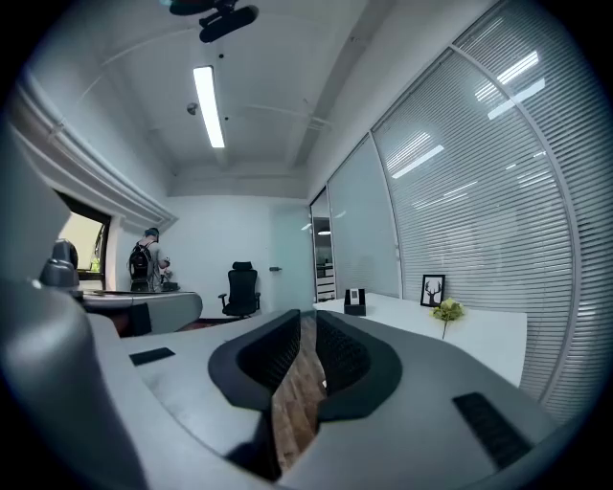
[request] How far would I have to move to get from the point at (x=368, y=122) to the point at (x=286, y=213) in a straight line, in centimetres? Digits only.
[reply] 218.9
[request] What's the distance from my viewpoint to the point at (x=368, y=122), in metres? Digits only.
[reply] 1.216
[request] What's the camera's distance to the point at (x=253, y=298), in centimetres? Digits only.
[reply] 238.9
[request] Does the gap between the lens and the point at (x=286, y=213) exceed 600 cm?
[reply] No
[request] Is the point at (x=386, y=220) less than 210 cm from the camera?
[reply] Yes
